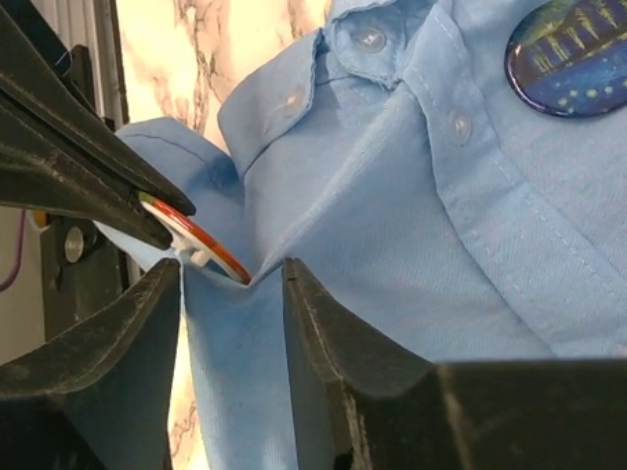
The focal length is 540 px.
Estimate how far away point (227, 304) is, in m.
0.146
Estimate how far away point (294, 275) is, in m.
0.127
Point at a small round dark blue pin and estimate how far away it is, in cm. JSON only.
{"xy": [584, 54], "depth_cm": 17.2}
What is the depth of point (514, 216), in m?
0.172
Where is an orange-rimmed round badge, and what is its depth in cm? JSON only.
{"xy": [191, 241], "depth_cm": 14.1}
